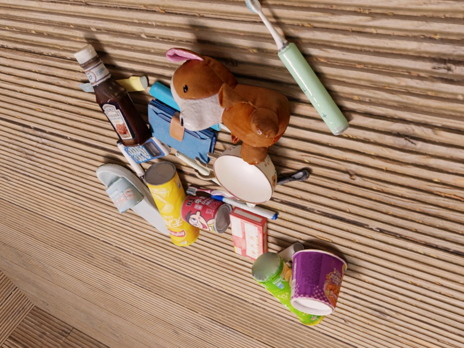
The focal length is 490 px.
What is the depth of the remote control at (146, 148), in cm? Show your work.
Opposite edges: (129, 156), (165, 144)
Actual span across the line of sight: about 7.8 cm
Apparent span = sqrt((165 - 129)^2 + (156 - 144)^2) = 38 px
Depth = focal length * actual span / apparent span = 490 * 7.8 / 38 = 100.6 cm
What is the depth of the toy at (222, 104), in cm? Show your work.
Opposite edges: (171, 86), (287, 126)
Actual span across the line of sight: about 18.2 cm
Apparent span = sqrt((287 - 171)^2 + (126 - 86)^2) = 123 px
Depth = focal length * actual span / apparent span = 490 * 18.2 / 123 = 72.5 cm
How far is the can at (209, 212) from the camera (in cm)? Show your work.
Opposite edges: (180, 209), (230, 220)
Actual span across the line of sight: about 10.7 cm
Apparent span = sqrt((230 - 180)^2 + (220 - 209)^2) = 51 px
Depth = focal length * actual span / apparent span = 490 * 10.7 / 51 = 102.8 cm
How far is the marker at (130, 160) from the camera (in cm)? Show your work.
Opposite edges: (117, 142), (143, 176)
Actual span across the line of sight: about 9.8 cm
Apparent span = sqrt((143 - 117)^2 + (176 - 142)^2) = 43 px
Depth = focal length * actual span / apparent span = 490 * 9.8 / 43 = 111.7 cm
